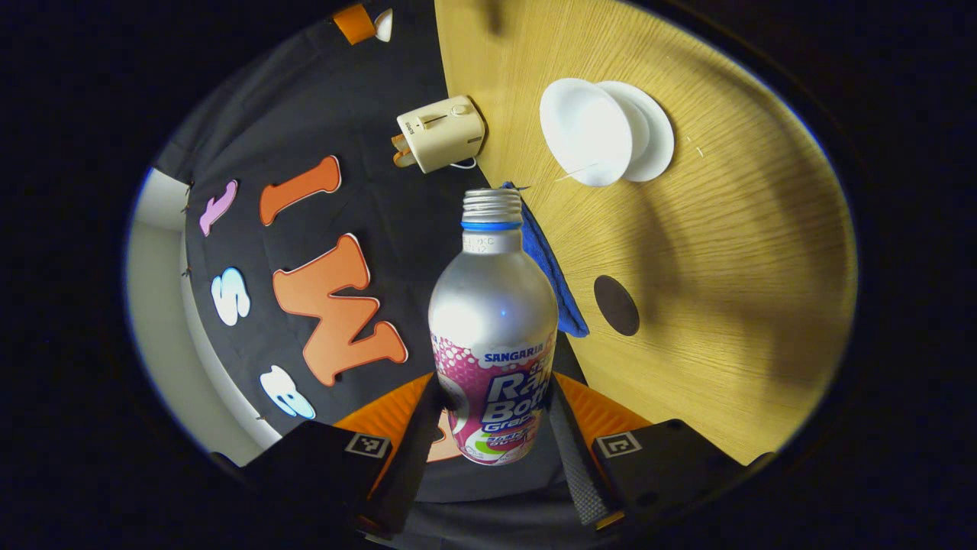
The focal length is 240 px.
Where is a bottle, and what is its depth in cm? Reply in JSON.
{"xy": [493, 300], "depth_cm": 8.8}
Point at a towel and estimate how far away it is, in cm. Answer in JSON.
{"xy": [571, 325], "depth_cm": 45.7}
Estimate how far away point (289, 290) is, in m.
0.491
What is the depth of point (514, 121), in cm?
29.1
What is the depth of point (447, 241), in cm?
57.4
